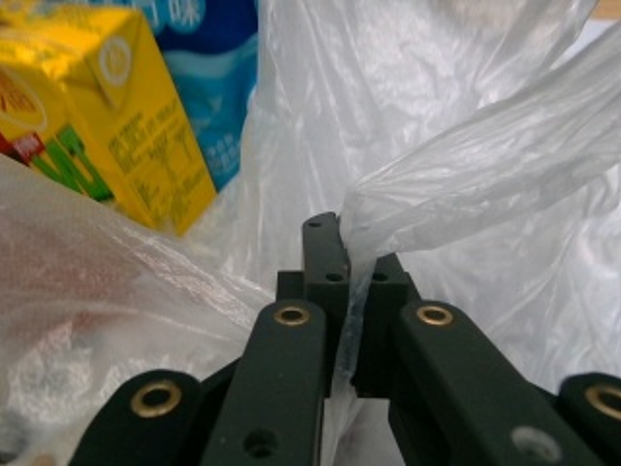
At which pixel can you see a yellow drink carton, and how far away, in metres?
[119, 127], 0.145 metres

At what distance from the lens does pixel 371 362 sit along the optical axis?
0.084 metres

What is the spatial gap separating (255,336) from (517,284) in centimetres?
13.3

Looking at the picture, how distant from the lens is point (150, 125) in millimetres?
157

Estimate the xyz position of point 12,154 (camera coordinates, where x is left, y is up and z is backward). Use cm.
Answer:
(12.7, 3.3, -17.5)

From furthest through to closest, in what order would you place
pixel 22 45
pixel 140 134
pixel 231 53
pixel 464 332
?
pixel 231 53 → pixel 140 134 → pixel 22 45 → pixel 464 332

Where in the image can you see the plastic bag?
(515, 146)

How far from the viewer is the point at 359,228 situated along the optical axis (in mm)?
109

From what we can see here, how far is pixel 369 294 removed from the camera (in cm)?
8.3

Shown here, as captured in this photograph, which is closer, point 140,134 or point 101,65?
point 101,65

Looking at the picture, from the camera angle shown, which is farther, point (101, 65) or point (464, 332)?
point (101, 65)

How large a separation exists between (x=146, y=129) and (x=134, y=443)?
5.09 inches

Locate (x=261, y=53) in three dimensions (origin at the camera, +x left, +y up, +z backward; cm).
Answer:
(2.2, 8.1, -18.9)

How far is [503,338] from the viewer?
0.153 meters

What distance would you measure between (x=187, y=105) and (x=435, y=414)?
160 millimetres

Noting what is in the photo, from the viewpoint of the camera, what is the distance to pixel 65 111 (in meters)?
0.134

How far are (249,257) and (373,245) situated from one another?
0.309ft

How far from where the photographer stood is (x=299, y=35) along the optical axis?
0.183 meters

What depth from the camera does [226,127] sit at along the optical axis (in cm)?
19.7
